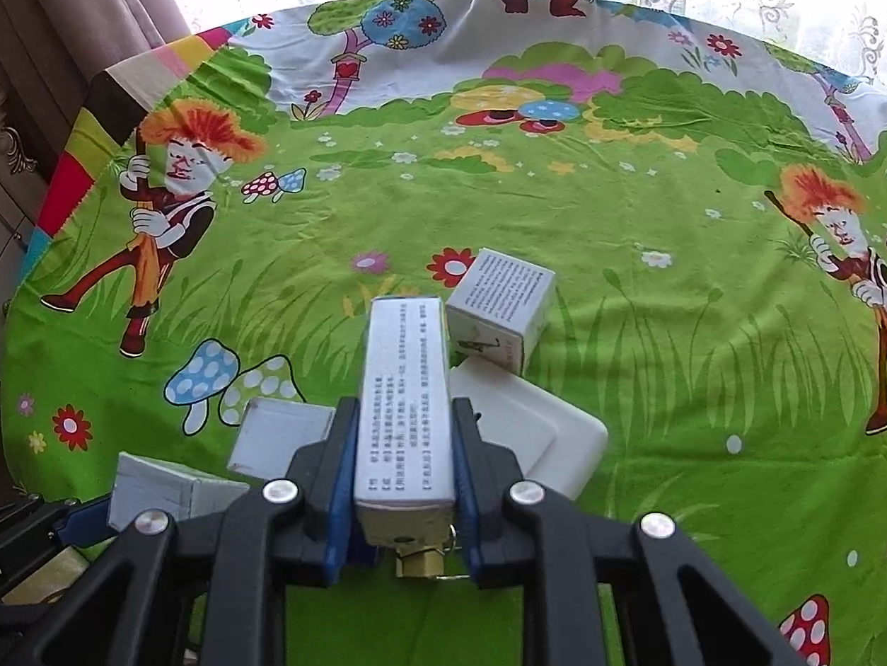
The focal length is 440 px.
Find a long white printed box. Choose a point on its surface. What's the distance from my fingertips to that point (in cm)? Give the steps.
Where the fingertips would meet: pixel (410, 415), depth ≈ 12.9 cm
Long white printed box: pixel (405, 469), depth ≈ 9.3 cm
Ahead = object depth - fingertip depth = 9.3 - 12.9 = -3.6 cm
Right of the fingertips ≈ -0.1 cm
Down from the fingertips ≈ 0.3 cm
Total distance = √(ahead² + right² + down²) = √((-3.6)² + (-0.1)² + 0.3²) = 3.6 cm
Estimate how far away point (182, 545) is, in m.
0.062
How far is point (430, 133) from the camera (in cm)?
35.8
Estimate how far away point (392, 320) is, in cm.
13.2
